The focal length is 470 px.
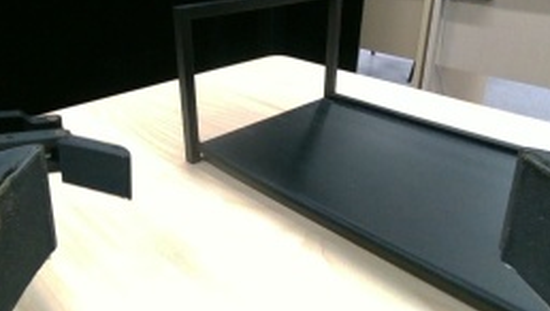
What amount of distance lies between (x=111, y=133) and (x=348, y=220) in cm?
27.3

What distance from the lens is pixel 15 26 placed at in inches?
45.61

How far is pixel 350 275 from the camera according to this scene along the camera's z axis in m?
0.306

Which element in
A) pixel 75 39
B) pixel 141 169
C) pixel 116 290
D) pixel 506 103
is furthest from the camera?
pixel 506 103

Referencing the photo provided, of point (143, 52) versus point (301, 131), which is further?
point (143, 52)

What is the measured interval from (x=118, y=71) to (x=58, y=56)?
214 mm

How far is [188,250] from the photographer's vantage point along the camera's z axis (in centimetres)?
31.9

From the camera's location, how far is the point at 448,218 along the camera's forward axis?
0.351 metres

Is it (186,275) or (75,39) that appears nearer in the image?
(186,275)

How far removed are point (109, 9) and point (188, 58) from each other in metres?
1.132

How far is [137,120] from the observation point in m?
0.510

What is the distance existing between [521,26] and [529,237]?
169.7cm

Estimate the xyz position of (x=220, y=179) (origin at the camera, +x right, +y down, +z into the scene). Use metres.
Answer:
(-0.048, 0.021, 0.403)

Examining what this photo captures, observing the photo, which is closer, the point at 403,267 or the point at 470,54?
the point at 403,267

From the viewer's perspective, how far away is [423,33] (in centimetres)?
177.0

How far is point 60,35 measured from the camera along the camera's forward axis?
4.133 ft

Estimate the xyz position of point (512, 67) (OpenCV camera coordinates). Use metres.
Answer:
(0.792, -0.300, 1.614)

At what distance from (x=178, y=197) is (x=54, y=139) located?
0.178 m

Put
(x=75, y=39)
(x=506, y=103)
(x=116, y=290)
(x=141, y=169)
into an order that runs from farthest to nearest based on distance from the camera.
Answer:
(x=506, y=103) > (x=75, y=39) > (x=141, y=169) > (x=116, y=290)

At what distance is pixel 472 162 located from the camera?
42.9 cm

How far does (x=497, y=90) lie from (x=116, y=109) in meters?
1.501

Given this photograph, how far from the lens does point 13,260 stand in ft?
0.252

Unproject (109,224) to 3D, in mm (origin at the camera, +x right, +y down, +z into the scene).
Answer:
(-124, 52, 340)
